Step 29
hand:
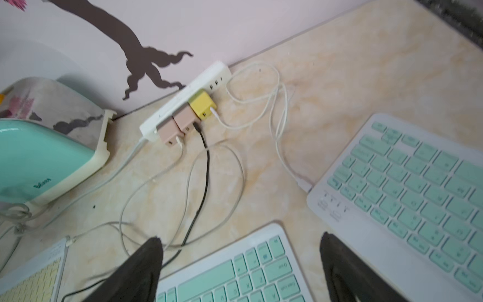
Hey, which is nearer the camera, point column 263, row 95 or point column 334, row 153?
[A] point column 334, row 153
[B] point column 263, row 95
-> A
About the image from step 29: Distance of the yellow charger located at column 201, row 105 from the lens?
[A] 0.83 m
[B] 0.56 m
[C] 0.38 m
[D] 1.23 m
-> C
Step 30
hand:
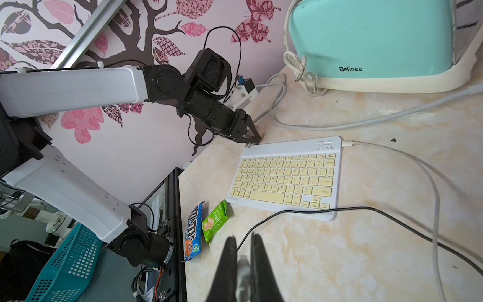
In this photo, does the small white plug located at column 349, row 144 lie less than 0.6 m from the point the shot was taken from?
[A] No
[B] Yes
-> B
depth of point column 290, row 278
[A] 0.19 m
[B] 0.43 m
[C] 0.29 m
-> C
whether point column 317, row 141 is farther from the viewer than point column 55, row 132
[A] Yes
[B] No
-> B
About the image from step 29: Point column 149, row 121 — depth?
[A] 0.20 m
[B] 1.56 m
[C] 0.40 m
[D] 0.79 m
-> C
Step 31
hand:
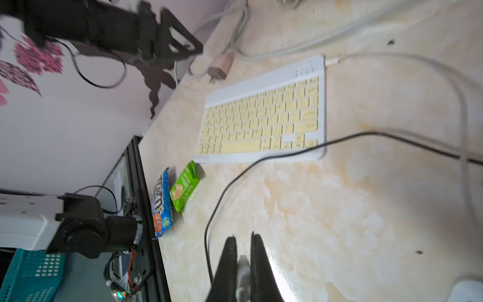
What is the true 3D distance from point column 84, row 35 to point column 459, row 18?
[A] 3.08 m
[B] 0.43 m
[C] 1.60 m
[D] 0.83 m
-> B
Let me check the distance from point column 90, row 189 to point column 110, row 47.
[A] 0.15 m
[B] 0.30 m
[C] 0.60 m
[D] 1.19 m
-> C
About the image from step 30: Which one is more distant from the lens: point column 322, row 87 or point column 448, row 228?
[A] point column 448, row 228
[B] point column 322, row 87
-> B
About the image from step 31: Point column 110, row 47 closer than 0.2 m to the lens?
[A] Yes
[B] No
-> B
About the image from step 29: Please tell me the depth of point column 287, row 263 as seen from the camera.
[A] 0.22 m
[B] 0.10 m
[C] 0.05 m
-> A
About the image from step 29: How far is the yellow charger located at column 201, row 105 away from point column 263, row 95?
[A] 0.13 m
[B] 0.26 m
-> A
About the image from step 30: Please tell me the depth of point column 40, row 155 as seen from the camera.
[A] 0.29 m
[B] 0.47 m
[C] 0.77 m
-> A
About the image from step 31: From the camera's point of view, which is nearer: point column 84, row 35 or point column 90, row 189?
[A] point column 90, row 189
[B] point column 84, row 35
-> B
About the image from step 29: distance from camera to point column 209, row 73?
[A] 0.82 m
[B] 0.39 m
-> B
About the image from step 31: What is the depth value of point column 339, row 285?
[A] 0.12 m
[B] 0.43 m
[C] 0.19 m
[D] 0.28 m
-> C
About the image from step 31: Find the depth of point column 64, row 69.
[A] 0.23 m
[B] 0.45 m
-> B
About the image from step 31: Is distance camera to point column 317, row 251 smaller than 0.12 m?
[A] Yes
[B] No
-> B
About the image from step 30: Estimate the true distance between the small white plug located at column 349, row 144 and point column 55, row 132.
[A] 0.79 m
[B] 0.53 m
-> A
